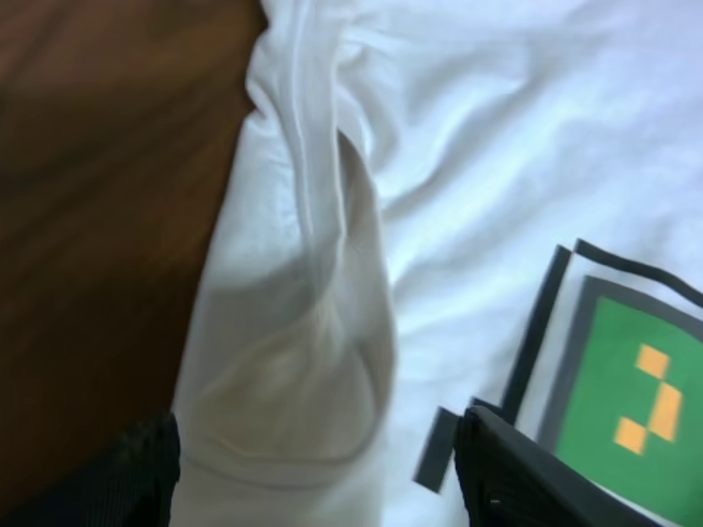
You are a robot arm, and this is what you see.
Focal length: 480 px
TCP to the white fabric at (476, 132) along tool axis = 0.125 meters
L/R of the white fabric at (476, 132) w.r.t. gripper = right
